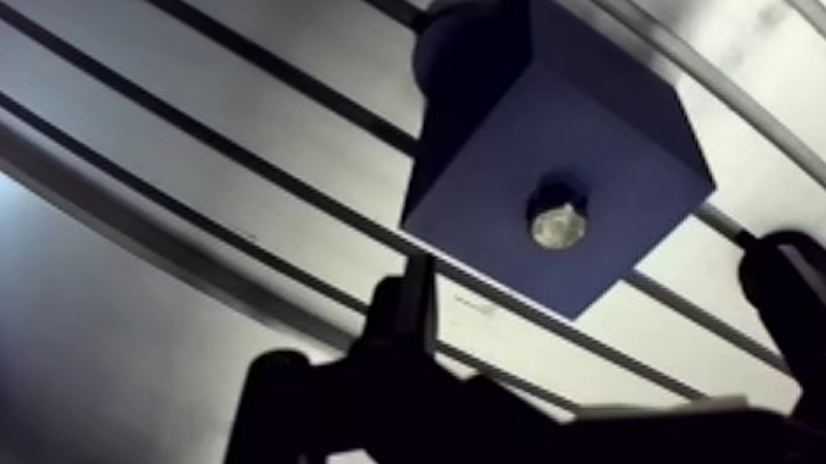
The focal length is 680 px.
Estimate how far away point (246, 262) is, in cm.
33.3
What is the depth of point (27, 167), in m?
0.295
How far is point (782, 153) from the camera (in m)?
0.279
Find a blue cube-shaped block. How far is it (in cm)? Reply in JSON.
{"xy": [550, 109], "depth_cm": 19.5}
